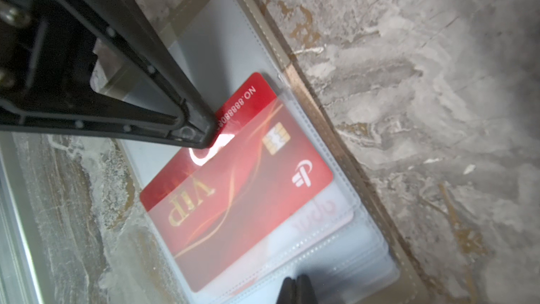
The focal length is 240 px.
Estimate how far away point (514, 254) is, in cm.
8.0
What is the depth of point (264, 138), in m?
0.100
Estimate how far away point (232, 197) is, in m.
0.104
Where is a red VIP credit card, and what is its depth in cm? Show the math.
Location: (239, 191)
Opposite edges: (203, 154), (267, 234)
Apparent size = sqrt((267 - 203)^2 + (234 - 154)^2) = 102 px
True size ≈ 4.4 cm
Depth = focal length * true size / apparent size = 240 * 4.4 / 102 = 10.4 cm
